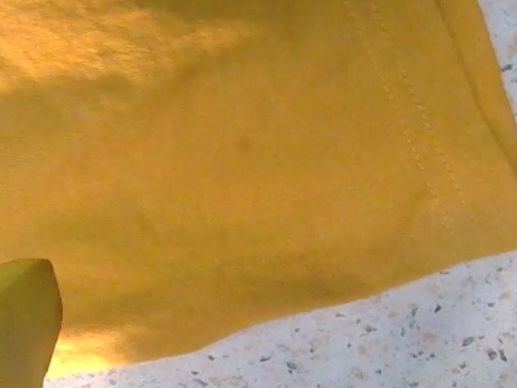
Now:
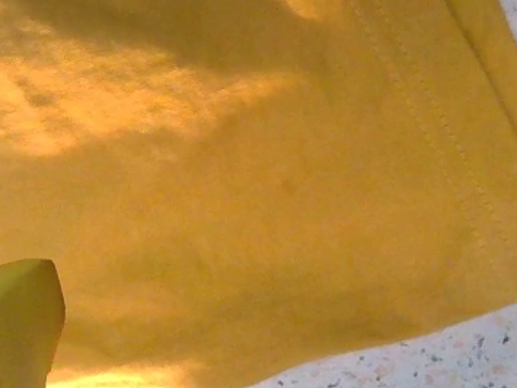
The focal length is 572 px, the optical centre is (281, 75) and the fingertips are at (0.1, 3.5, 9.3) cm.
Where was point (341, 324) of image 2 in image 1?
[293, 284]
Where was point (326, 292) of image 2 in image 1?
[279, 252]
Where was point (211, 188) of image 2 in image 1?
[163, 142]
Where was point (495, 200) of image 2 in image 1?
[453, 161]
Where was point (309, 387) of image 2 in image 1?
[241, 361]
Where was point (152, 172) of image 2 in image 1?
[97, 123]
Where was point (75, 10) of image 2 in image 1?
out of view
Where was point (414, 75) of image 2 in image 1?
[382, 33]
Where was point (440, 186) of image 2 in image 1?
[400, 147]
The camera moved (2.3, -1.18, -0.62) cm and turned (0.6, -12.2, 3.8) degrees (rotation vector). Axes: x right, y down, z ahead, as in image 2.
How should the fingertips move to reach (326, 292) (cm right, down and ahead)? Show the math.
In image 1: (279, 252)
Lens distortion: small
Corrected for the turn = (279, 252) rotated by (-0.6, 12.2, -3.8) degrees = (415, 259)
Shift in x = 415 - 326 = 89 px
Pixels from centre = 415 - 281 = 134 px
Depth = (focal length × move right - pixels from centre × move ahead) / shift = (572 × 2.3 - 134 × (-0.62)) / 89 = (1315.6 - (-83.08)) / 89 = 1398.68 / 89 = 15.7 cm
Right of the camera = (x - centre x) × depth / focal length = (326 - 281) × 15.7 / 572 = 1.2 cm
Down from the camera = (y - centre y) × depth / focal length = (292 - 75) × 15.7 / 572 = 6.0 cm
From the fingertips = (right, down, depth) - fingertips = (1.2, 6.0, 15.7) - (0.1, 3.5, 9.3) = (1.1, 2.5, 6.4) cm
Between the fingers? no
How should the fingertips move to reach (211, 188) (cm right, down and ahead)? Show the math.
In image 1: (163, 142)
Lens distortion: small
Corrected for the turn = (163, 142) rotated by (-0.6, 12.2, -3.8) degrees = (291, 150)
Shift in x = 291 - 211 = 80 px
Pixels from centre = 291 - 281 = 10 px
Depth = (focal length × move right - pixels from centre × move ahead) / shift = (572 × 2.3 - 10 × (-0.62)) / 80 = (1315.6 - (-6.2)) / 80 = 1321.8 / 80 = 16.5 cm
Right of the camera = (x - centre x) × depth / focal length = (211 - 281) × 16.5 / 572 = -2.0 cm
Down from the camera = (y - centre y) × depth / focal length = (188 - 75) × 16.5 / 572 = 3.3 cm
From the fingertips = (right, down, depth) - fingertips = (-2.0, 3.3, 16.5) - (0.1, 3.5, 9.3) = (-2.1, -0.2, 7.2) cm
Between the fingers? no
